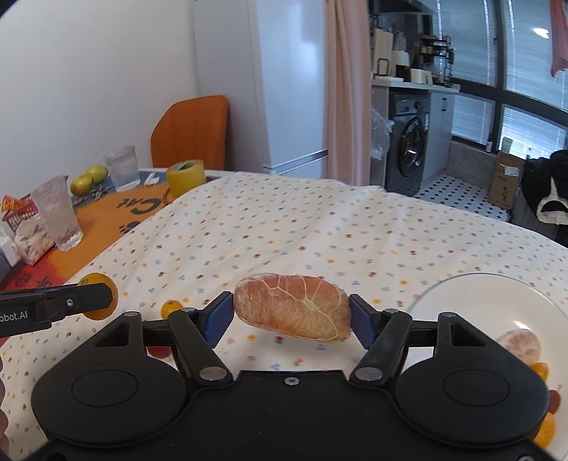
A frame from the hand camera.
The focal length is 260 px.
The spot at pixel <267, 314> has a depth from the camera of 0.130 m.
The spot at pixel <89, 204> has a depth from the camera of 0.516 m.
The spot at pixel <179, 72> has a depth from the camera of 1.026 m.
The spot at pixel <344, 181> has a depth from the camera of 1.230 m.
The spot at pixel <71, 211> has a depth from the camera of 0.349 m.
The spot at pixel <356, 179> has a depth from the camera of 1.257 m.
